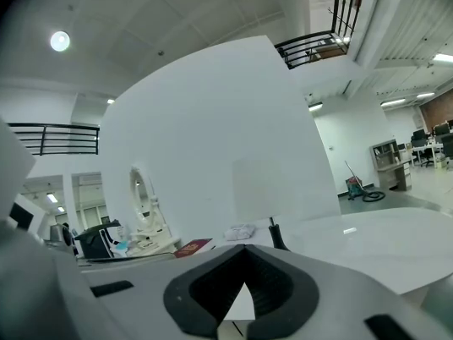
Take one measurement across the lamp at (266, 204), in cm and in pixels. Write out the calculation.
True size ≈ 15.9 cm
Edges: (235, 204), (293, 204)
Size in pixels = 293 - 235 = 58 px
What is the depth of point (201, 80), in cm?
79.8
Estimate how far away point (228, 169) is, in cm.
79.2
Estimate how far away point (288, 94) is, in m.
0.61
